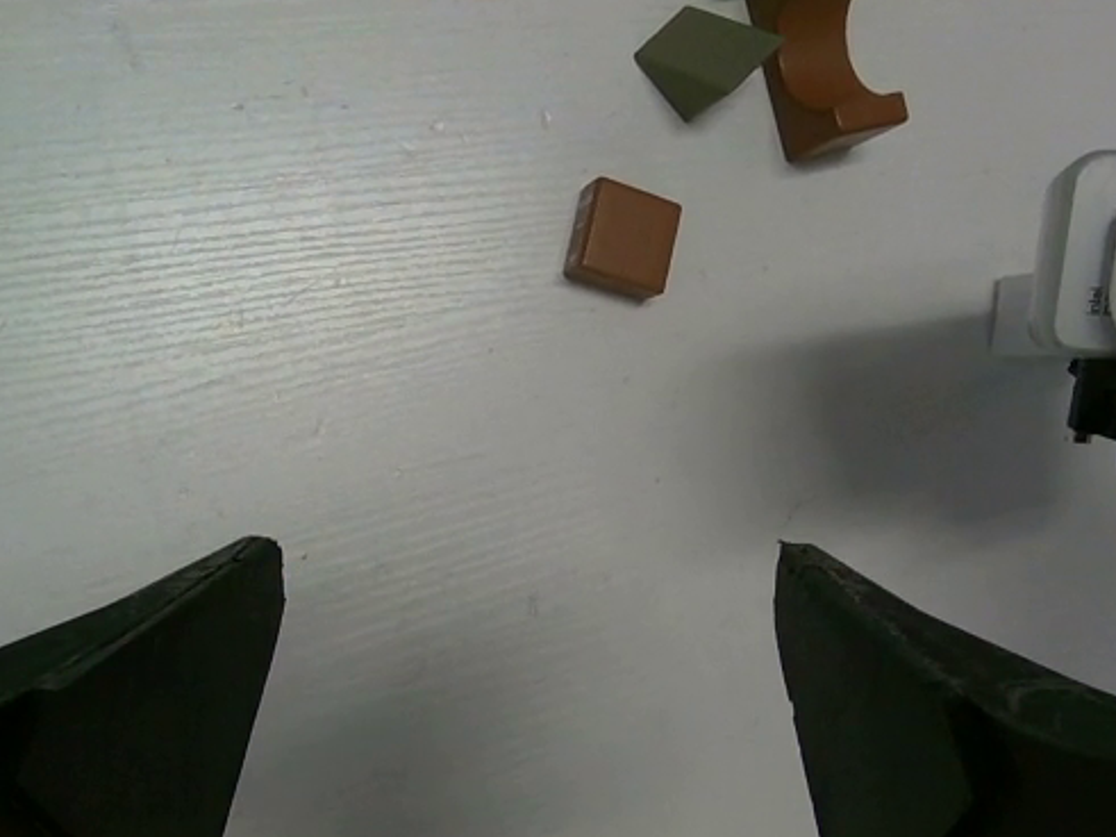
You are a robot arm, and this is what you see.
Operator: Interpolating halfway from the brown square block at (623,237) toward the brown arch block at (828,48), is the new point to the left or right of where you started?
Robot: Right.
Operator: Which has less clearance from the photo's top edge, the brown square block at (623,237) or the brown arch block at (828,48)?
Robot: The brown arch block.
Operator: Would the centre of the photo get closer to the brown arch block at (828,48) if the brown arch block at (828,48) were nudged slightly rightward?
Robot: No.
